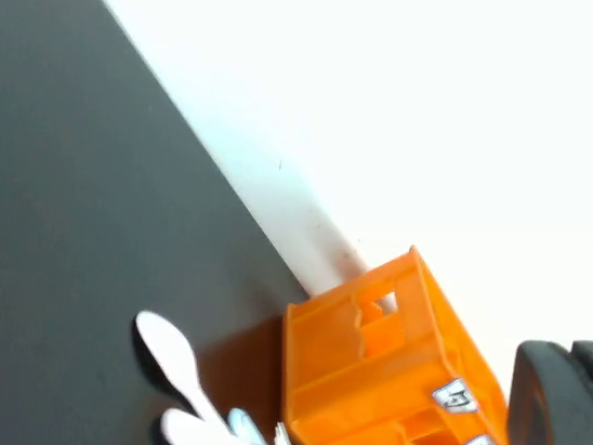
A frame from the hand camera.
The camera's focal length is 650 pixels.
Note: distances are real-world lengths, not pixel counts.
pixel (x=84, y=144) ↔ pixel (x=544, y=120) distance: 382 millimeters.
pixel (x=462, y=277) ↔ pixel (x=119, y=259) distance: 379 millimeters.
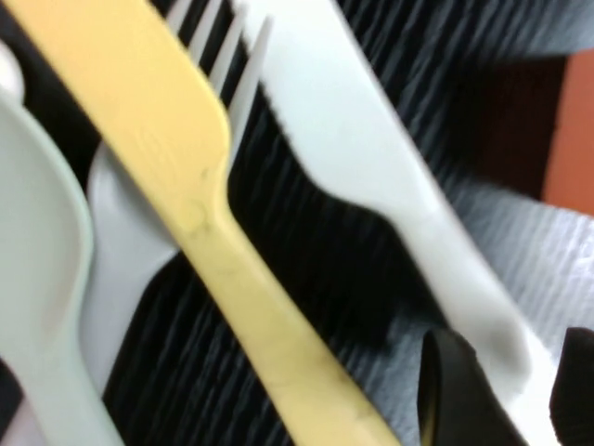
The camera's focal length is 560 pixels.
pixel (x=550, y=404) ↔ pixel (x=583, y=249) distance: 42 millimeters.
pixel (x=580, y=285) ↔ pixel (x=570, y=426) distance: 43 millimeters.
